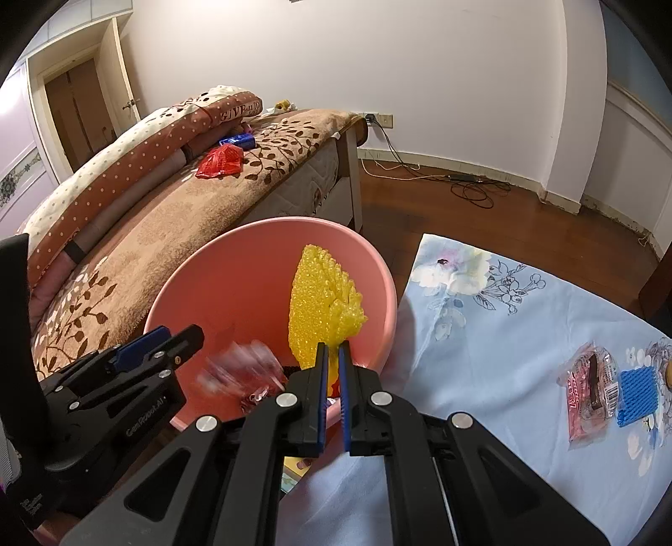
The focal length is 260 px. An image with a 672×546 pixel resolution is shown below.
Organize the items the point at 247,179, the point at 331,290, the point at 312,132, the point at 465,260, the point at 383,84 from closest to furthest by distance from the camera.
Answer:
the point at 331,290
the point at 465,260
the point at 247,179
the point at 312,132
the point at 383,84

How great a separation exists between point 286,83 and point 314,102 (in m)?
0.248

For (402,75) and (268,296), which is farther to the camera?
(402,75)

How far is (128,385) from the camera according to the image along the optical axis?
0.088 m

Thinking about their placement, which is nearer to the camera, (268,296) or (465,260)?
(465,260)

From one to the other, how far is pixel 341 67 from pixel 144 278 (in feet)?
5.166

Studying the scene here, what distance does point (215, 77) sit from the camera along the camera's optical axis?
1360 millimetres

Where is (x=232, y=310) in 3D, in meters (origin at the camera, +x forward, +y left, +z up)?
(0.300, 0.124, -0.031)

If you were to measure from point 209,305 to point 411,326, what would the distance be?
0.219 m

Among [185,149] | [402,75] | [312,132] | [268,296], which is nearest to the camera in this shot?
[268,296]

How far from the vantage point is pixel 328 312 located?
0.388ft

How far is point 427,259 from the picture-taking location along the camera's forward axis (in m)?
0.247

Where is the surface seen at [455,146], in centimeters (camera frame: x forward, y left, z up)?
(126.4, -72.7, 82.8)

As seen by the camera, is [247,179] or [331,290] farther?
[247,179]

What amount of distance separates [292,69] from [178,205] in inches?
59.31

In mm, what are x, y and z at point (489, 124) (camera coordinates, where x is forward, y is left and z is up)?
(1063, -885, 911)

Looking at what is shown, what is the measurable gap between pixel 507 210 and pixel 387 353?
1.364m

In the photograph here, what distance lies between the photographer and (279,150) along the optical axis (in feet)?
1.636

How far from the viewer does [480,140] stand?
115.9 cm

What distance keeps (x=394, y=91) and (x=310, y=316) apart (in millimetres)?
1572

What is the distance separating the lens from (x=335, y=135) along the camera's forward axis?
24.71 inches

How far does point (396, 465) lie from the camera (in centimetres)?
5.1

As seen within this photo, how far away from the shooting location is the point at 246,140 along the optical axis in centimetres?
48.7
